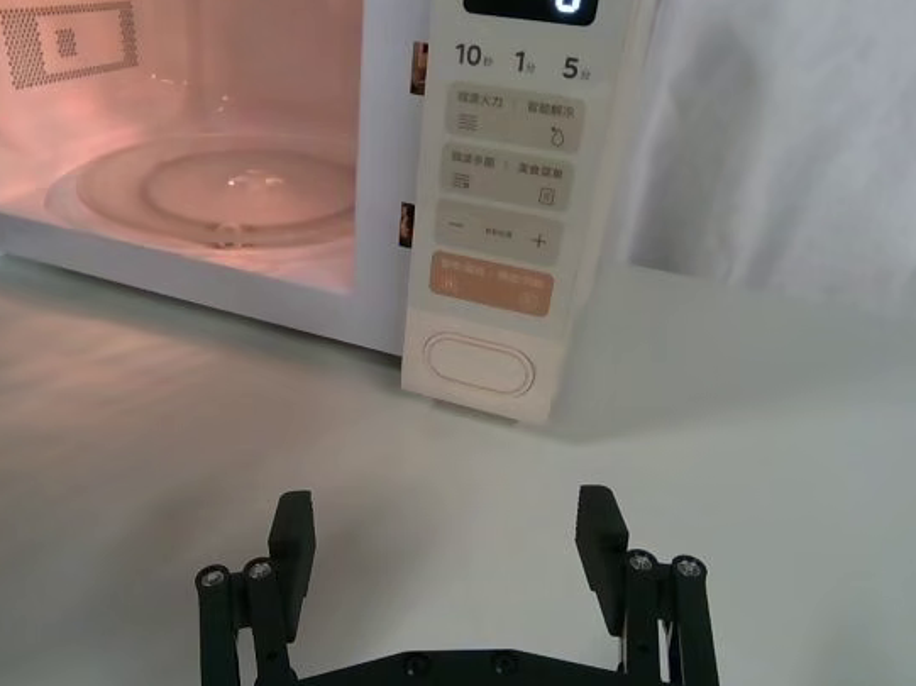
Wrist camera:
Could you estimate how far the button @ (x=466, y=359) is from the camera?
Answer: 13.4 inches
